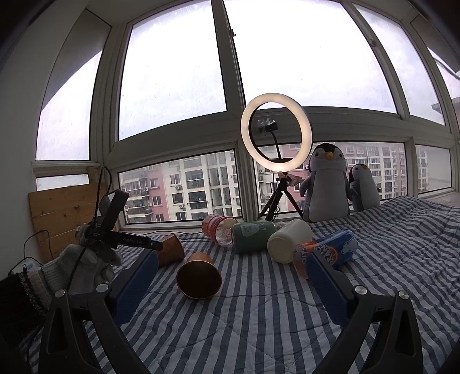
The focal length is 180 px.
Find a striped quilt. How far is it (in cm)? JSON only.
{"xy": [267, 321], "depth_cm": 19.6}
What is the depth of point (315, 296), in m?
0.22
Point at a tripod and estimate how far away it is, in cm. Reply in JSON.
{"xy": [281, 187], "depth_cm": 58.9}
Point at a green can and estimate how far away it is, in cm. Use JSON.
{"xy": [249, 236], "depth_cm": 41.9}
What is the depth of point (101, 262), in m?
0.24
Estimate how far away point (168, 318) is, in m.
0.21
